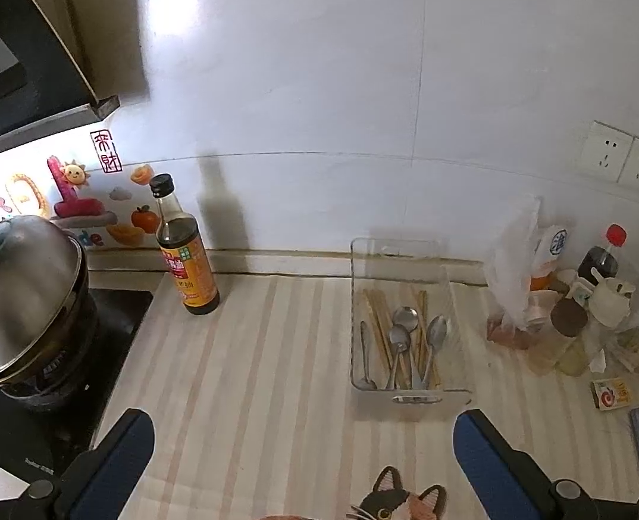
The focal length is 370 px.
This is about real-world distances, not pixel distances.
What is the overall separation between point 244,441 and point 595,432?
1.735ft

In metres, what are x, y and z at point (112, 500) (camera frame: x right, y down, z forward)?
(-0.053, 0.060, 0.066)

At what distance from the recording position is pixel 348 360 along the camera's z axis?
1.656ft

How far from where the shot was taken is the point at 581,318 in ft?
1.311

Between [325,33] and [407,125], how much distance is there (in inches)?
6.09

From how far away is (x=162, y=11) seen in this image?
0.350 metres

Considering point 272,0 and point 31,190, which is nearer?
point 272,0

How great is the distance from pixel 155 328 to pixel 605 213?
76.2cm

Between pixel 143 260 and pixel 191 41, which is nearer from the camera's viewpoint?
pixel 191 41

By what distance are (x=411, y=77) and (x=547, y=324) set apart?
381mm

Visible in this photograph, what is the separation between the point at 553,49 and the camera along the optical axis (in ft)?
1.034

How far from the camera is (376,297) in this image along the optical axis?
1.879 ft

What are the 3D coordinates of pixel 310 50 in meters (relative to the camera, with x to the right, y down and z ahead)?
(-0.008, -0.255, 0.385)

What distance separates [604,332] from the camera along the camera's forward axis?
0.370 metres

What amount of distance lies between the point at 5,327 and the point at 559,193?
785mm

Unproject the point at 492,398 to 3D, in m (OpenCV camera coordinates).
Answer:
(0.253, 0.190, 0.448)

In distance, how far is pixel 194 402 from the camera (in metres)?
0.454

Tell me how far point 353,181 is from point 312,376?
0.278m

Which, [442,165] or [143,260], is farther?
[143,260]

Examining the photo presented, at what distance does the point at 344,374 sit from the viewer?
1.597 feet

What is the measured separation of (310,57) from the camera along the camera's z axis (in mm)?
390
